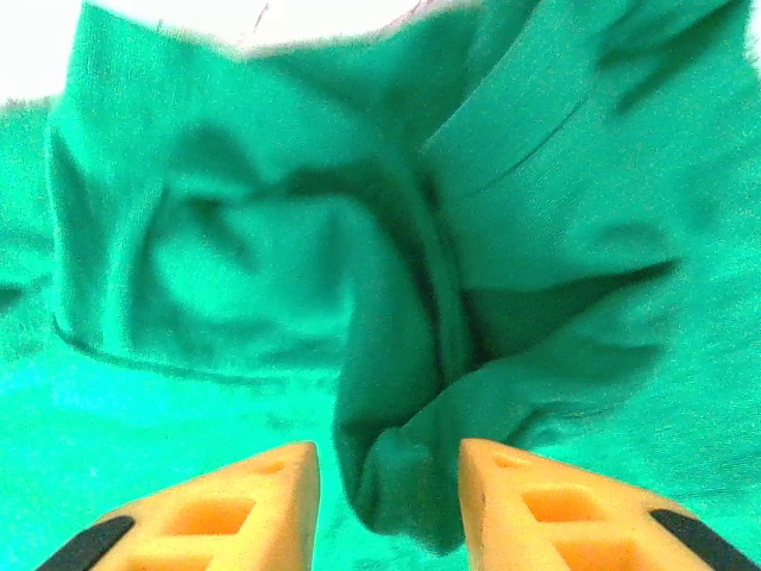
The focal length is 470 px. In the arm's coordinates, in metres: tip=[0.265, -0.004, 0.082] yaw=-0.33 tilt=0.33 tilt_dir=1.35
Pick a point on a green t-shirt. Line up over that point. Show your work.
Green t-shirt: pixel (477, 223)
Going straight down, the gripper lands at: (392, 403)
Offset right in the image ≈ 0.026 m
Offset up in the image ≈ 0.048 m
Image right, in the arm's axes = (cos(yaw), sin(yaw)) = (cos(-0.33), sin(-0.33)) = (0.946, -0.324)
Image up, in the arm's axes = (-sin(yaw), cos(yaw)) = (0.324, 0.946)
Move = offset right × image right + offset up × image up = 0.026 × (0.946, -0.324) + 0.048 × (0.324, 0.946) = (0.040, 0.037) m
New position = tip + move = (0.265, -0.004) + (0.040, 0.037) = (0.305, 0.033) m
Distance to move = √(0.040² + 0.037²) = 0.054 m
Lined up already (within 0.02 m)? 0.054 ≥ 0.02, so no
